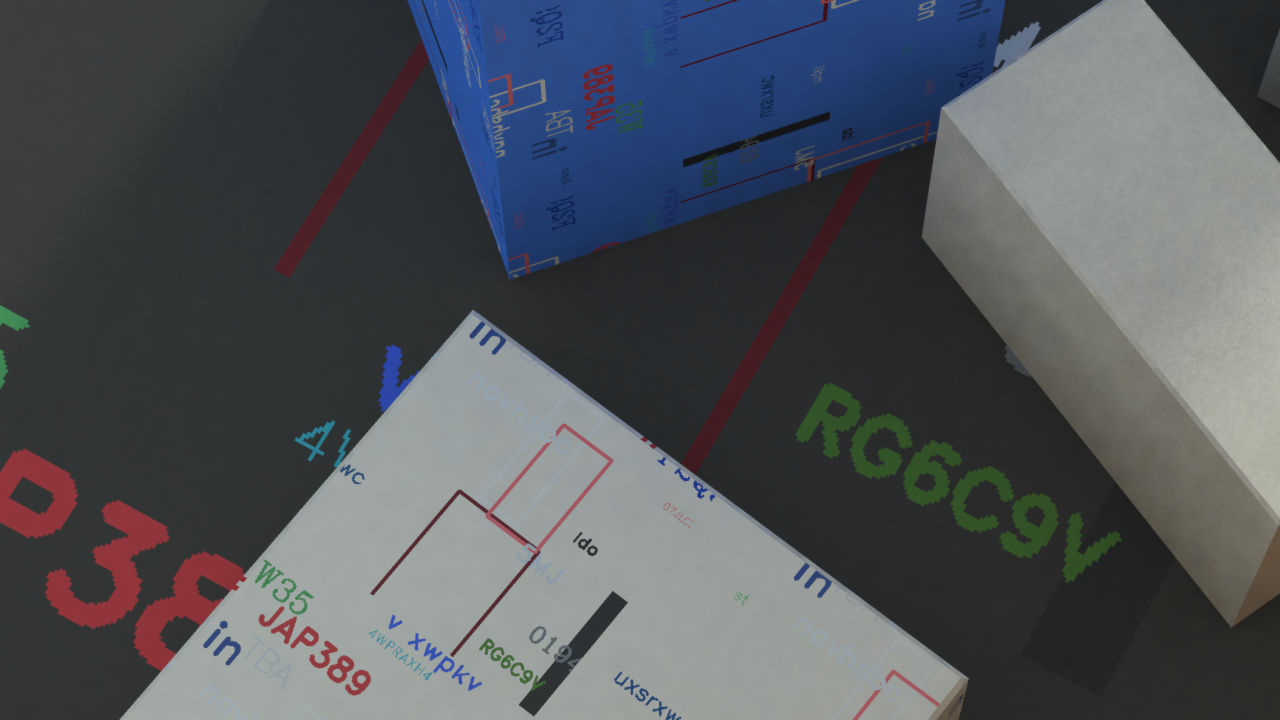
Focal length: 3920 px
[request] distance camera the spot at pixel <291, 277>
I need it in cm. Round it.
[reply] 56 cm
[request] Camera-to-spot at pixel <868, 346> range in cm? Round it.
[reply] 56 cm
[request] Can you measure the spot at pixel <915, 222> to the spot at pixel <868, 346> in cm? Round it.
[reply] 2 cm
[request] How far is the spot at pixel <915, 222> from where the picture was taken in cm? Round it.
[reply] 56 cm
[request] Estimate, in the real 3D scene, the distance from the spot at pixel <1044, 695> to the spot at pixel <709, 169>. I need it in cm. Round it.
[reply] 9 cm
